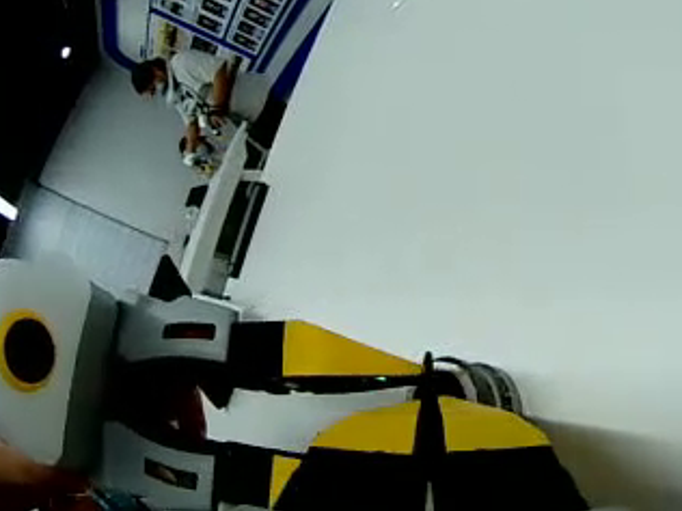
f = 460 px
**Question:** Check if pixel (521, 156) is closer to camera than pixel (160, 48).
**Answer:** Yep

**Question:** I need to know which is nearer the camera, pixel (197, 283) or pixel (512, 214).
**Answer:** That's pixel (512, 214).

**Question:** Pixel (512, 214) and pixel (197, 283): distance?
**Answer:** It's about 197.6 cm.

